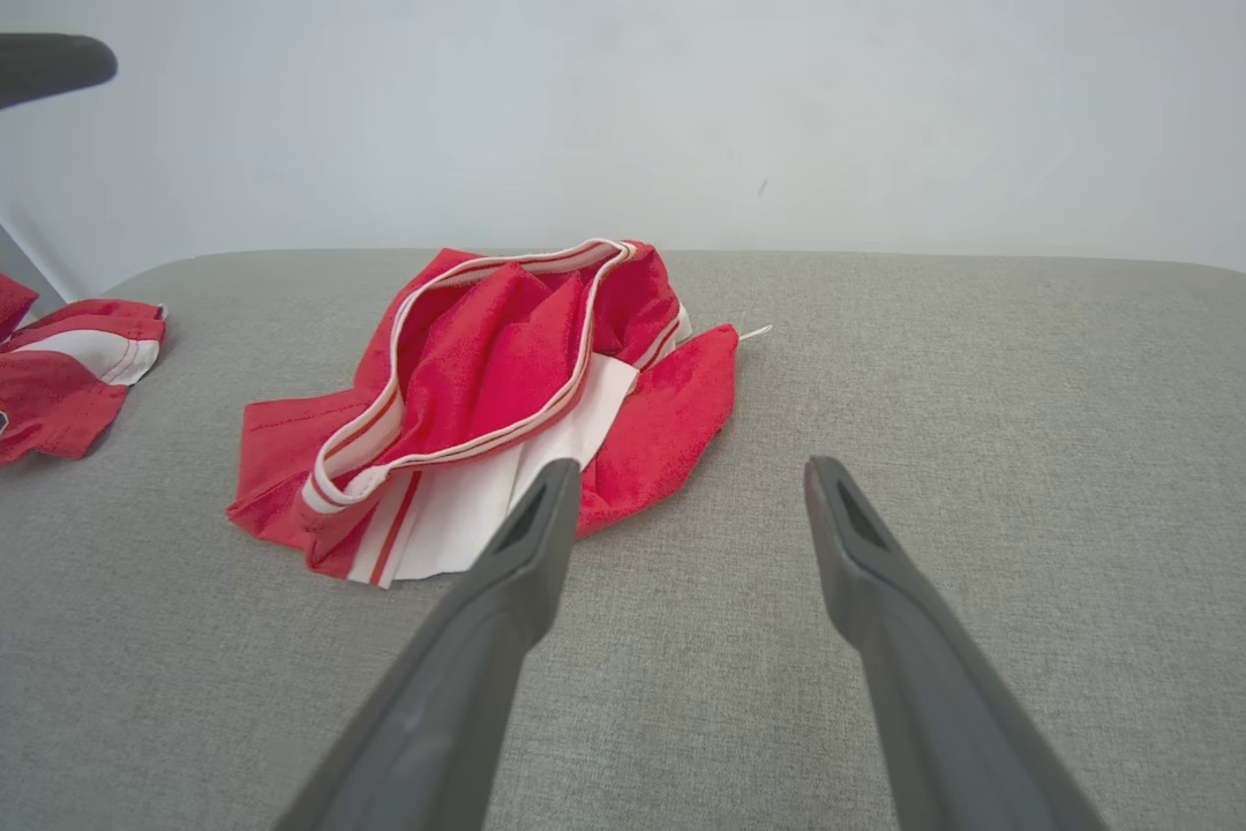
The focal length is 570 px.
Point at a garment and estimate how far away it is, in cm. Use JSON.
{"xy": [534, 365], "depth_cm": 23.7}
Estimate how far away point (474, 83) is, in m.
0.55
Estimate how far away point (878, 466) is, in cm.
26.7
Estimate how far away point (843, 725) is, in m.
0.20
